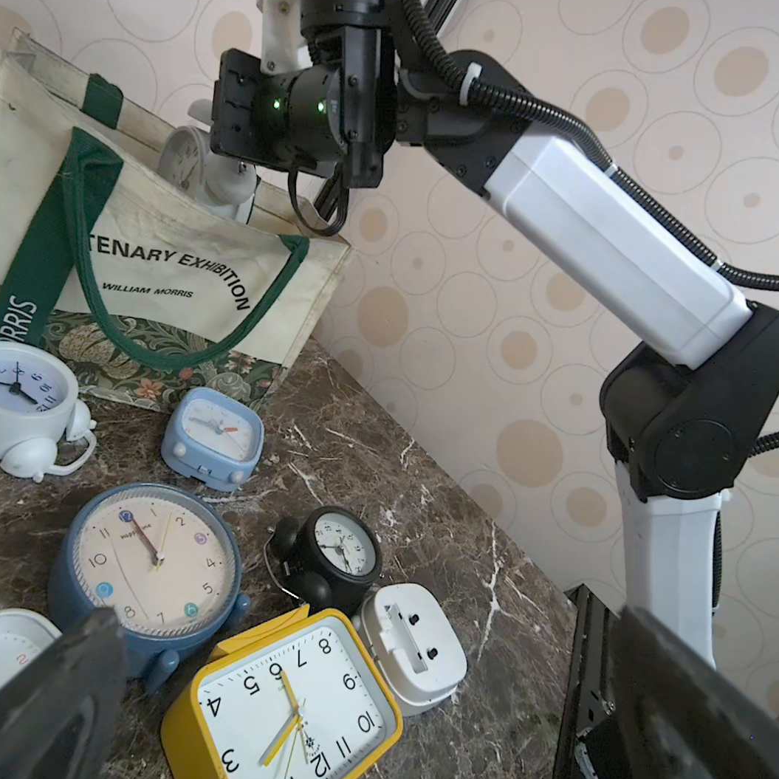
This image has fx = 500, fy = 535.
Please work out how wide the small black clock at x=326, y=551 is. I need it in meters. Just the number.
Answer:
0.097
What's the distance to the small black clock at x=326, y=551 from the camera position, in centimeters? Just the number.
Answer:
44.8
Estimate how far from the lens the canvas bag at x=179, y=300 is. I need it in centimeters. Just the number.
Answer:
45.8
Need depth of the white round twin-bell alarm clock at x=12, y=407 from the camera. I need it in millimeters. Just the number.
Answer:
382
